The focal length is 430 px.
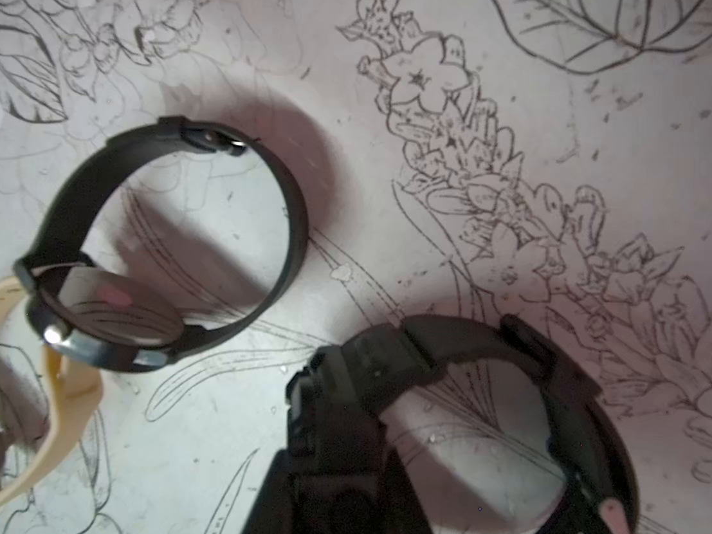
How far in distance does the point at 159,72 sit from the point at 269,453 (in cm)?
11.6

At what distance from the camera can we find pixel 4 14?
0.130 m

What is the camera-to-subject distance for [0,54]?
0.133m

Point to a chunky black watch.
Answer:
(460, 340)

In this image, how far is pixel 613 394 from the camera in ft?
0.395

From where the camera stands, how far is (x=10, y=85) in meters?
0.135

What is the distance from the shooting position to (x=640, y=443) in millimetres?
121

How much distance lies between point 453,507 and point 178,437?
0.089 meters

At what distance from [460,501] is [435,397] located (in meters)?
0.030

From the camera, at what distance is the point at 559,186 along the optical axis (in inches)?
4.44

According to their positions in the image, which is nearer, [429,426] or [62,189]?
[62,189]

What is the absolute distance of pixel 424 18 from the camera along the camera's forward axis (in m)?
0.110

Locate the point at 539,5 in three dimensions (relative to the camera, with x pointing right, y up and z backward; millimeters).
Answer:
(45, 61, -106)

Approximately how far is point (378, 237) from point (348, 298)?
0.062ft

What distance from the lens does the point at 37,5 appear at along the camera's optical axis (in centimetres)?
12.8

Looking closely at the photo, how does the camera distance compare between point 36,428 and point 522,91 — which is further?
point 36,428

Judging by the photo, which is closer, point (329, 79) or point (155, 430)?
point (329, 79)

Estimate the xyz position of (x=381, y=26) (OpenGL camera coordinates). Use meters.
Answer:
(0.007, 0.061, -0.112)
